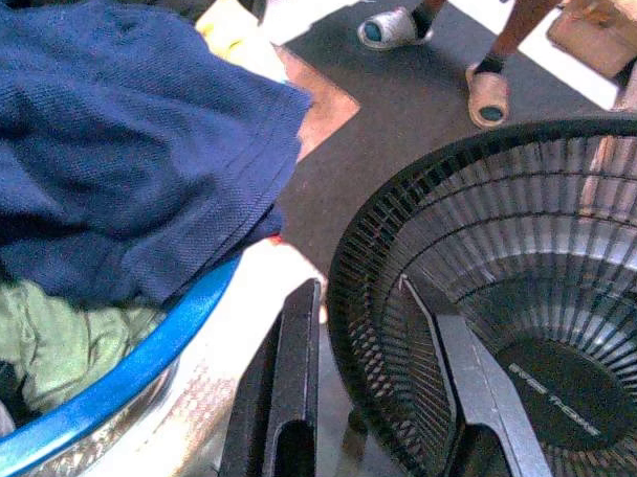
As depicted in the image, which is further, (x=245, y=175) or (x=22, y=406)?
(x=22, y=406)

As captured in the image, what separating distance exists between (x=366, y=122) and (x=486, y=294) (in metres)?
0.834

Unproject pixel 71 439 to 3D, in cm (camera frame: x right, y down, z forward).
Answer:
(-8.2, 6.7, 14.2)

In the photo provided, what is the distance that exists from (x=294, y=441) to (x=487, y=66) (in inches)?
52.60

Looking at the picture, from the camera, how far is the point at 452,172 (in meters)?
0.248

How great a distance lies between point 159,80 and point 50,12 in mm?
59

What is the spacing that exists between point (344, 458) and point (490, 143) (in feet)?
1.976

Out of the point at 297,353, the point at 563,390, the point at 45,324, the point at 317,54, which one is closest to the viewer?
the point at 297,353

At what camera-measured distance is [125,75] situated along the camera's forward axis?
0.178 meters

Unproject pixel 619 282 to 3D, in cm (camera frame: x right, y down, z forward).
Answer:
(15.9, 2.3, 22.5)

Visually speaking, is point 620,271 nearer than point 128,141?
No

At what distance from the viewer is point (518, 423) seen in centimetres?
6.7

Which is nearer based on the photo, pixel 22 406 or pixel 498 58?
pixel 22 406

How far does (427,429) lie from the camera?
8.5 centimetres

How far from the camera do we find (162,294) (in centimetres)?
17.2

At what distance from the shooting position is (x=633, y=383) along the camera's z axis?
9.41 inches

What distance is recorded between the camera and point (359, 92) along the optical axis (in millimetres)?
1087

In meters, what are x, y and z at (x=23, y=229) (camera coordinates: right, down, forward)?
(-0.120, -0.004, 0.170)

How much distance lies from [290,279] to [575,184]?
393mm

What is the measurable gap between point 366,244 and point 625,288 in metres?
0.154

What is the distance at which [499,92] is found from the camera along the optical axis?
1.153 m

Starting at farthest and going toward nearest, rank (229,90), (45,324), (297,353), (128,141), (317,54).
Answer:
1. (317,54)
2. (45,324)
3. (229,90)
4. (128,141)
5. (297,353)

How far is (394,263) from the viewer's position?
304mm
